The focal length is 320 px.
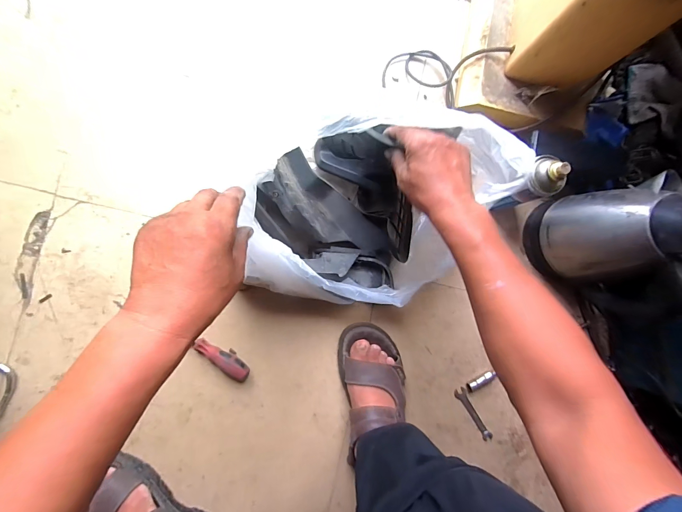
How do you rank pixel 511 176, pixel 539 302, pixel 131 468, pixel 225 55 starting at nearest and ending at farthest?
pixel 539 302
pixel 511 176
pixel 131 468
pixel 225 55

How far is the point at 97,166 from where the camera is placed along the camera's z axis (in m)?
0.574

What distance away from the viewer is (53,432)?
0.202 m

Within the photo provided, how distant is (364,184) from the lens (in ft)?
1.938

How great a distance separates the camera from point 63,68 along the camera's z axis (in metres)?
0.585

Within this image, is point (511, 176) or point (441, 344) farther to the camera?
point (441, 344)

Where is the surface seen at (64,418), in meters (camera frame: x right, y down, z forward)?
(-0.178, 0.105, 0.206)

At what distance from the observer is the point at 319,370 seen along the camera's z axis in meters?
0.605

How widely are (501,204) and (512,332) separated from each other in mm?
352

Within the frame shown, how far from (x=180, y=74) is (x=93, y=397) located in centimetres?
61.0

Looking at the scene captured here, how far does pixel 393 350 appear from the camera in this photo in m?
0.597

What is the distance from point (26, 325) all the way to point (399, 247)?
0.665 meters

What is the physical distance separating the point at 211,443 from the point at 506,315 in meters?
0.551

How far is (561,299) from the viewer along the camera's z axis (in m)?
0.691

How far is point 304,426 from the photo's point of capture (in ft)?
1.988

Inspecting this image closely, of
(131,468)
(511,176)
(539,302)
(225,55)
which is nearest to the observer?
(539,302)

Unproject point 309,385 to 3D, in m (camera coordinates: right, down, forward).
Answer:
(-0.059, 0.244, 0.603)

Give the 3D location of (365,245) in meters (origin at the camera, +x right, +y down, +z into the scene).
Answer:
(0.045, -0.019, 0.581)

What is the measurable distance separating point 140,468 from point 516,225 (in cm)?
83.7

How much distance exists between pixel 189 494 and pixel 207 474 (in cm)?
4.4

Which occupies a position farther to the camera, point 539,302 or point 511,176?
point 511,176

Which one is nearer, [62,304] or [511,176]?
[511,176]

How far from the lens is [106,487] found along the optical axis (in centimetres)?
51.6
